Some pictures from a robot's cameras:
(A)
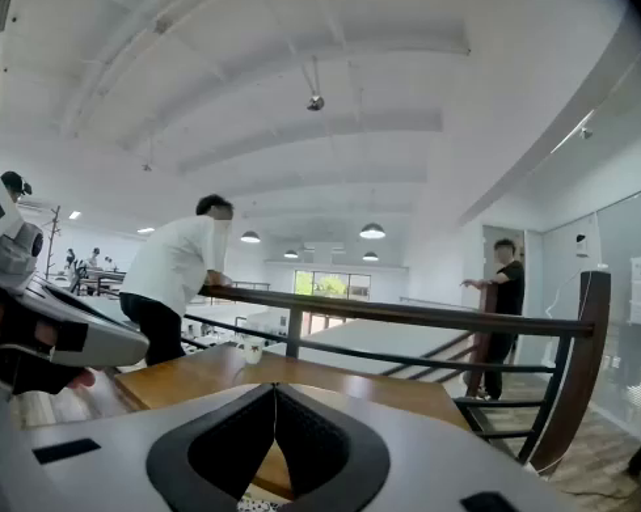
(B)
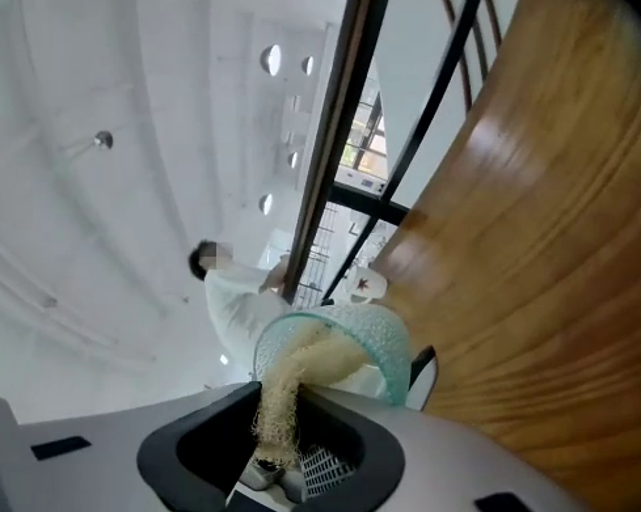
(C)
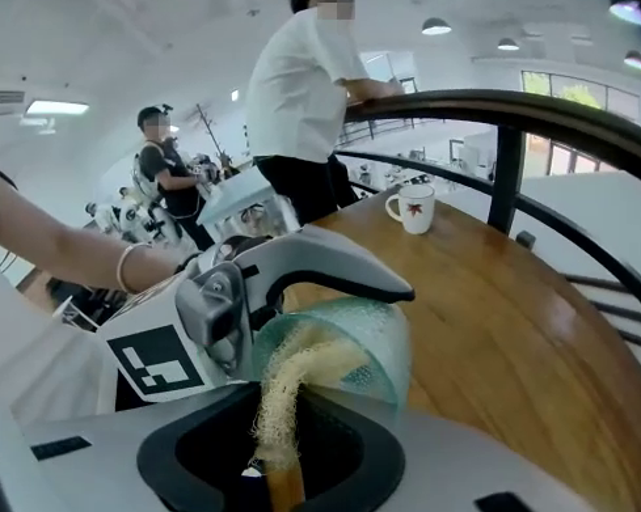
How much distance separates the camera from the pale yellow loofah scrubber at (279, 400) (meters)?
0.08

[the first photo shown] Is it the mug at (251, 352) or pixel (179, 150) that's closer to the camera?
mug at (251, 352)

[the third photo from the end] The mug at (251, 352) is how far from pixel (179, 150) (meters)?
4.02

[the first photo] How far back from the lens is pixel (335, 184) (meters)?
4.32

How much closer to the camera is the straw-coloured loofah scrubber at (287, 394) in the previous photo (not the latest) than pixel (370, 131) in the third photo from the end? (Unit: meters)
3.01

